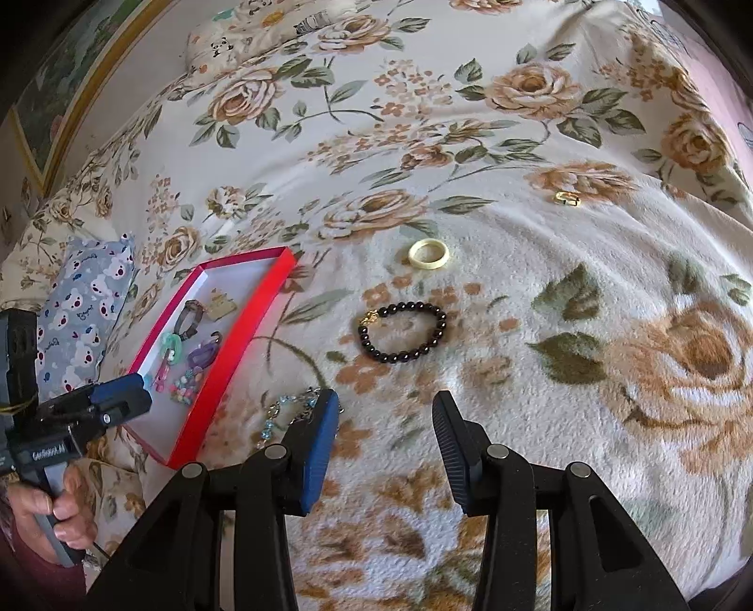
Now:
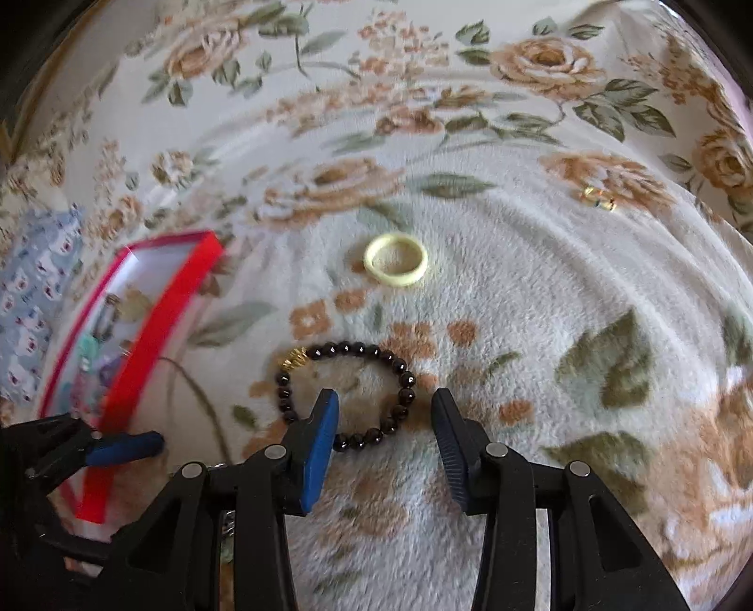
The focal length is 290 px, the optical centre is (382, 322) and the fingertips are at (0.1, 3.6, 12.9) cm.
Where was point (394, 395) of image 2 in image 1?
[434, 326]
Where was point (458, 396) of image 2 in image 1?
[473, 318]
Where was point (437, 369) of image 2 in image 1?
[458, 307]
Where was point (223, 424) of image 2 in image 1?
[319, 365]
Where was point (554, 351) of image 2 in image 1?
[529, 294]
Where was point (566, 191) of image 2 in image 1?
[543, 197]
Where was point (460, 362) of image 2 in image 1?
[472, 302]
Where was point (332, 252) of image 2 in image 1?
[386, 254]
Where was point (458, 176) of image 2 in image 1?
[466, 197]
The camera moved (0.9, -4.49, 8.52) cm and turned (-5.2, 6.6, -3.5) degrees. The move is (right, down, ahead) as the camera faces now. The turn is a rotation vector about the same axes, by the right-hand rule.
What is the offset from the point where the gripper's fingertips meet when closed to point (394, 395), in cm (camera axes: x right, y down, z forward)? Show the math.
Same point in image 1: (434, 326)
Lens distortion: small
With the camera's turn undone = (434, 326) rotated by (5.2, -6.6, 3.5) degrees = (401, 302)
Shift in y = 302 − 395 = -93 px
Pixels from centre = 302 − 322 = -20 px
Depth = (focal length × move down − pixels from centre × move ahead) / shift = (290 × (-4.49) − (-20) × 8.52) / (-93) = (-1302.1 − (-170.4)) / (-93) = -1131.7 / (-93) = 12.2 cm
Right of the camera = (x − centre x) × depth / focal length = (394 − 382) × 12.2 / 290 = 0.5 cm
Down from the camera = (y − centre y) × depth / focal length = (395 − 322) × 12.2 / 290 = 3.1 cm
Offset = (right, down, depth) − fingertips = (0.5, 3.1, 12.2) − (0.1, 3.6, 12.9) = (0.4, -0.5, -0.7) cm
Between the fingers? yes
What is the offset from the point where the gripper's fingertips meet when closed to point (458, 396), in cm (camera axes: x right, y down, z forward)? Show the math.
Same point in image 1: (473, 318)
Lens distortion: small
With the camera's turn undone = (473, 318) rotated by (5.2, -6.6, 3.5) degrees = (439, 296)
Shift in y = 296 − 396 = -100 px
Pixels from centre = 296 − 322 = -26 px
Depth = (focal length × move down − pixels from centre × move ahead) / shift = (290 × (-4.49) − (-26) × 8.52) / (-100) = (-1302.1 − (-221.52)) / (-100) = -1080.58 / (-100) = 10.8 cm
Right of the camera ≈ 3.0 cm
Down from the camera ≈ 2.9 cm
Offset = (right, down, depth) − fingertips = (3.0, 2.9, 10.8) − (0.1, 3.6, 12.9) = (2.9, -0.7, -2.1) cm
Between the fingers? maybe
